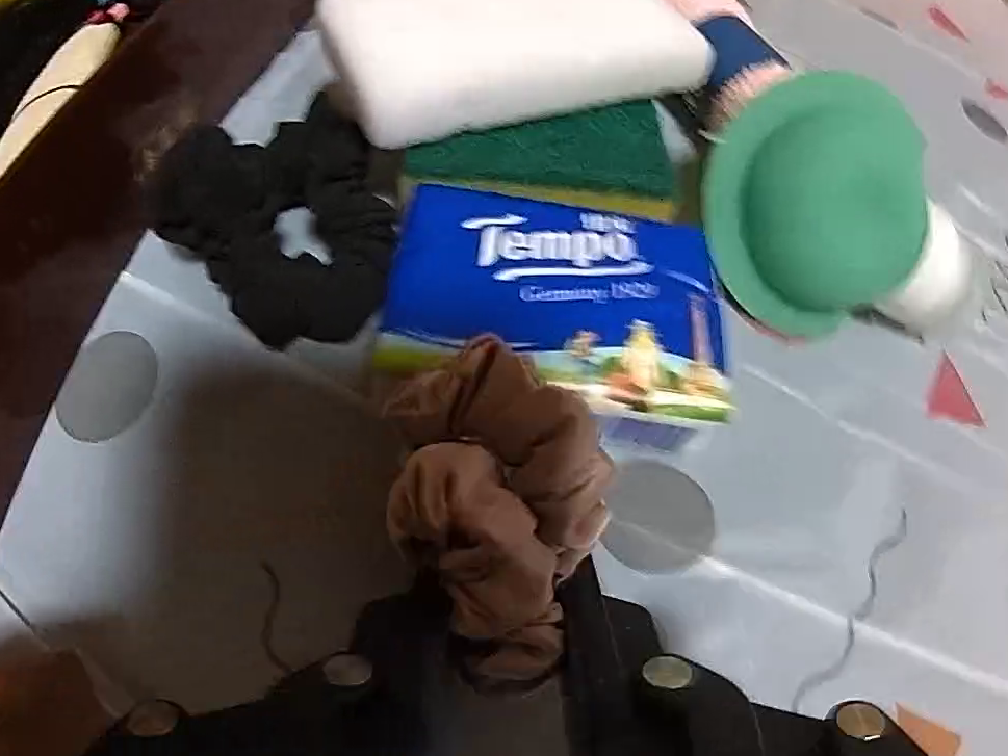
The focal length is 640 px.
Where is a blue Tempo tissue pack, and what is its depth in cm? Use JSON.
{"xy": [557, 287], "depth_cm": 13.0}
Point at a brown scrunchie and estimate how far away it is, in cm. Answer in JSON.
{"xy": [493, 488], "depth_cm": 9.2}
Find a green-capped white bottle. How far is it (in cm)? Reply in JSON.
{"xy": [816, 204], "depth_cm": 13.9}
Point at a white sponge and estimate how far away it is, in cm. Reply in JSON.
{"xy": [506, 43], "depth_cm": 13.8}
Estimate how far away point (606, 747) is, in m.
0.070
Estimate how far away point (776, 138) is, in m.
0.140
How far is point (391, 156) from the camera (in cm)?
14.8
